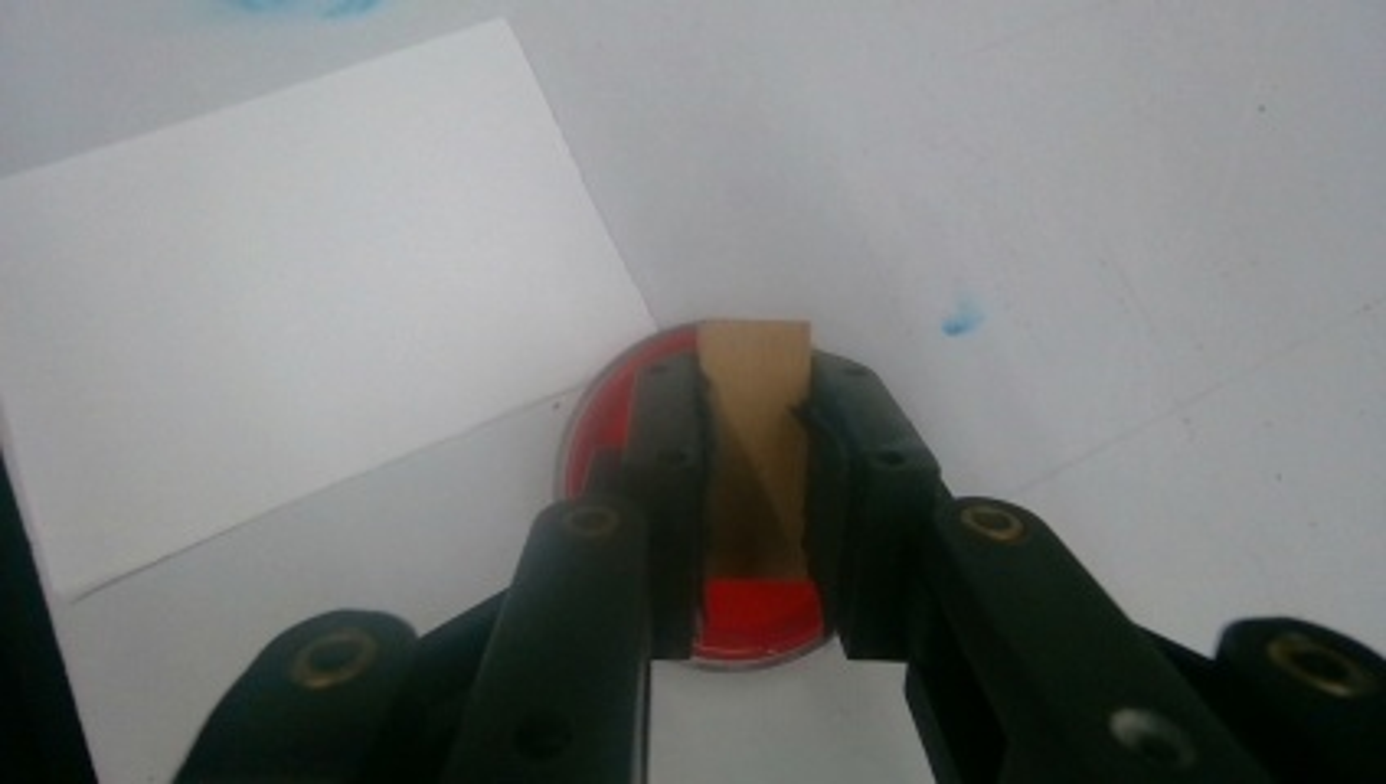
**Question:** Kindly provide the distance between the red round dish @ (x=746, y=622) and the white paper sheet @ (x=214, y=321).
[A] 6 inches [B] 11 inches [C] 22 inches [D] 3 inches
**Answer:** [A] 6 inches

